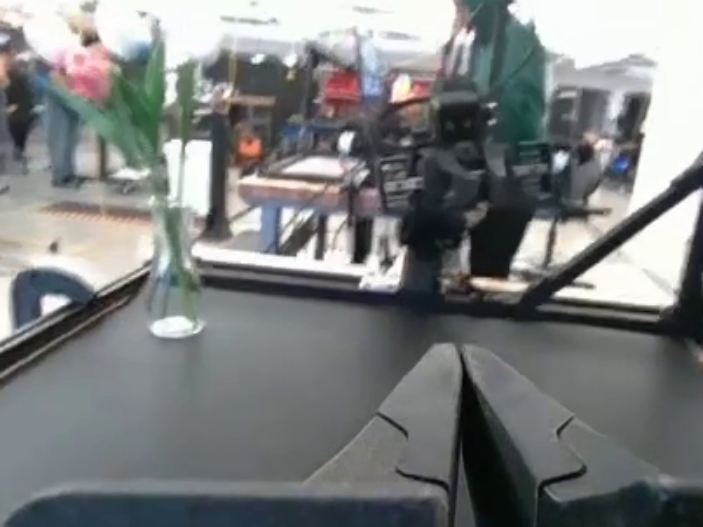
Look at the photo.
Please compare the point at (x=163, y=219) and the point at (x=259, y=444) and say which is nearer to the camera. the point at (x=259, y=444)
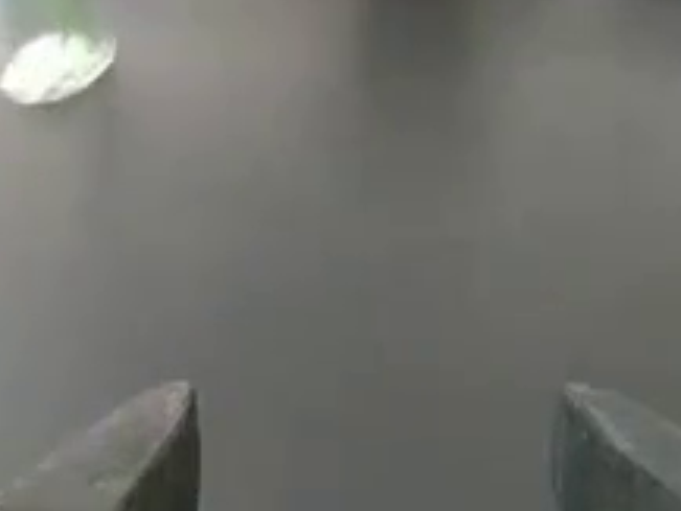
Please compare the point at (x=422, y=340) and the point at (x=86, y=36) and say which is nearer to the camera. the point at (x=422, y=340)
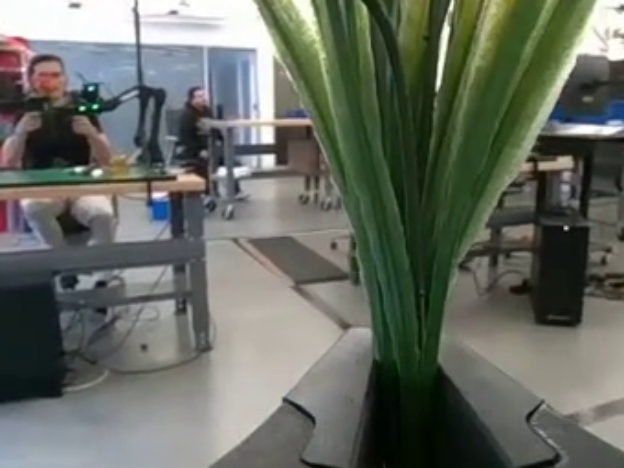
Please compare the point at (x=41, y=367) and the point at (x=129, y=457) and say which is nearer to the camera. the point at (x=129, y=457)
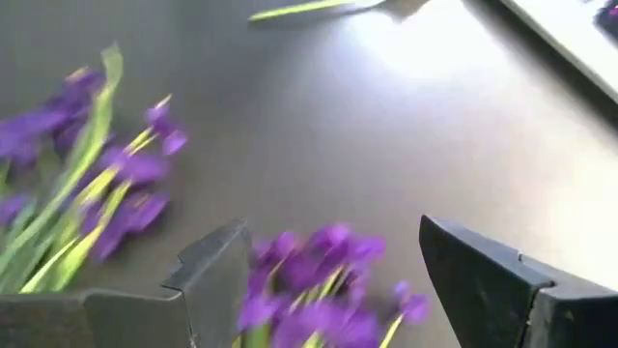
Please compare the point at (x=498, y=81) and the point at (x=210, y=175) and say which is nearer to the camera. the point at (x=210, y=175)
